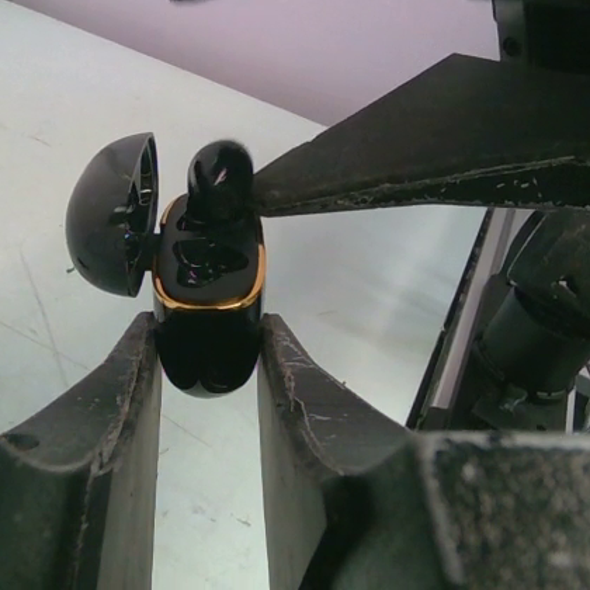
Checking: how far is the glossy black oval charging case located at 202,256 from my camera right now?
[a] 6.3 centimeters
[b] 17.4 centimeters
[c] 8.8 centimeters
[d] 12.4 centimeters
[d] 12.4 centimeters

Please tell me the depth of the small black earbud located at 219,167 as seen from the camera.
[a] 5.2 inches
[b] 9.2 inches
[a] 5.2 inches

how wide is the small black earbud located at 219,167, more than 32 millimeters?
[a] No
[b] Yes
[a] No

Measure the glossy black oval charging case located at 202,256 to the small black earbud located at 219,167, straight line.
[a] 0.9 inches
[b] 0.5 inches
[a] 0.9 inches

